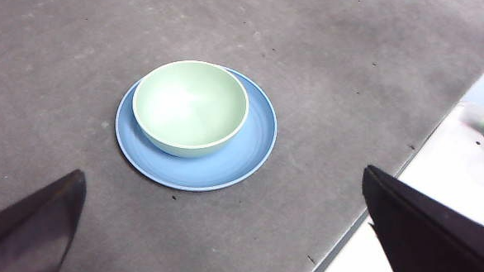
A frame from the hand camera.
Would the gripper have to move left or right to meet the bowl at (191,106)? Left
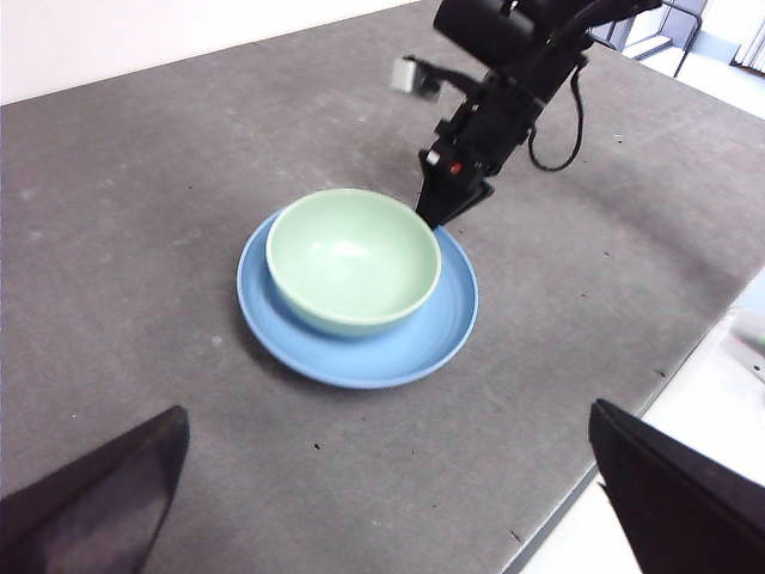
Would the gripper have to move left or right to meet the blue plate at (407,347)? Right
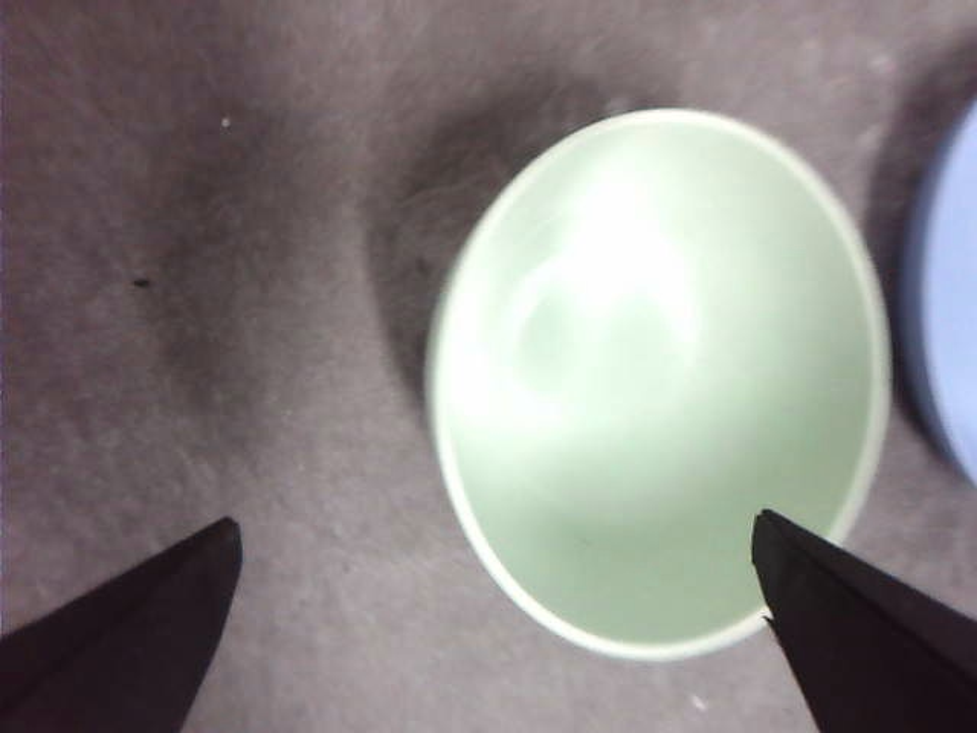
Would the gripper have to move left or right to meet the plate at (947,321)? Right
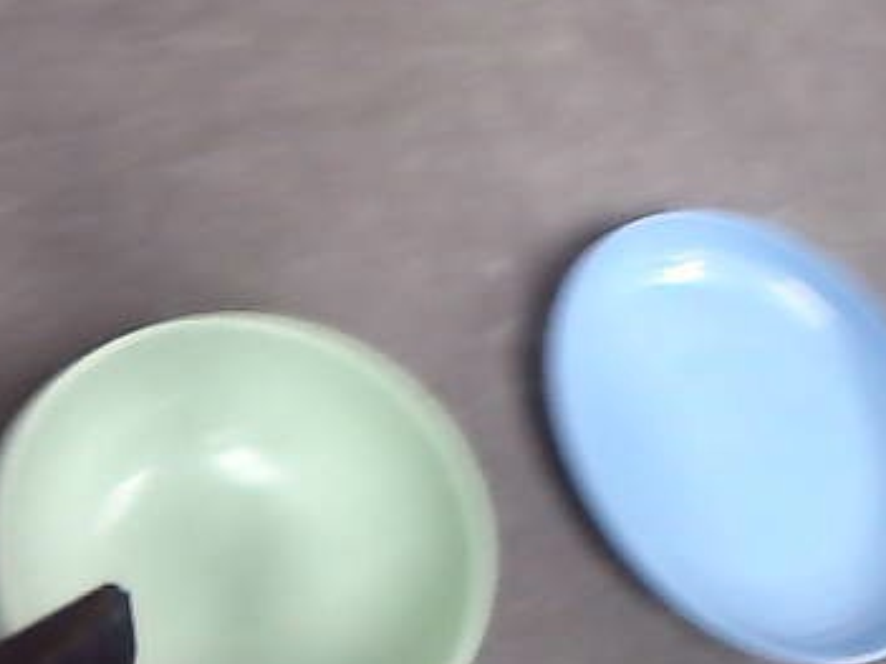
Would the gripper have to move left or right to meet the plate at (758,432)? Right
